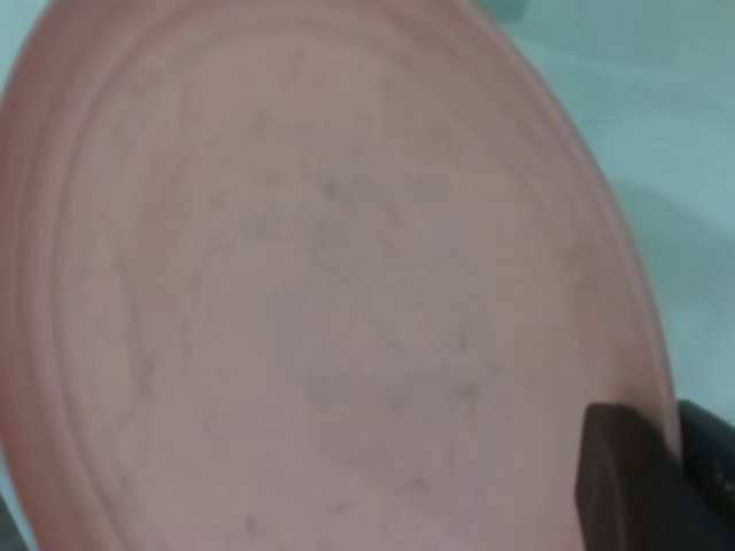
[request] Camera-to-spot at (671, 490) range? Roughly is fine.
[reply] 10 centimeters
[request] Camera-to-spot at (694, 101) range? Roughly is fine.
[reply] 32 centimeters
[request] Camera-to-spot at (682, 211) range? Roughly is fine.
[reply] 32 centimeters
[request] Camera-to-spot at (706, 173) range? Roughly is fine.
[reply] 31 centimeters
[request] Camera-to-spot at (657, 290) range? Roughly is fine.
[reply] 32 centimeters
